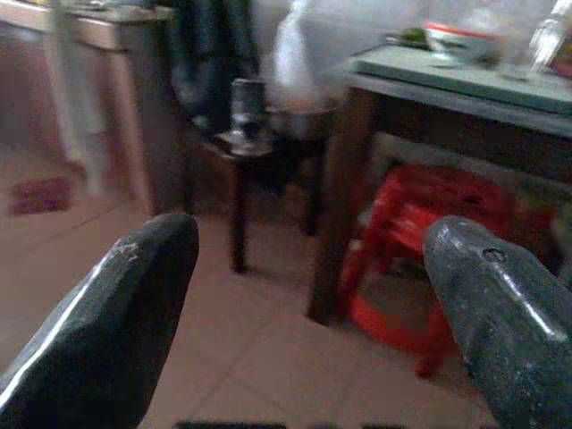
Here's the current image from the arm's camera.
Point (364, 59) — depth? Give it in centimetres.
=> I'd estimate 66.1 centimetres.
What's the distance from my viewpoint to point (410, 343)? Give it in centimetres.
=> Point (410, 343) sits about 89.5 centimetres away.
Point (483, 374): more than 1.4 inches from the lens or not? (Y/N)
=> Y
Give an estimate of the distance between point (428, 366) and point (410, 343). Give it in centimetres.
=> They're about 6.4 centimetres apart.
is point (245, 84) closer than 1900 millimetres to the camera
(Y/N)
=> Y
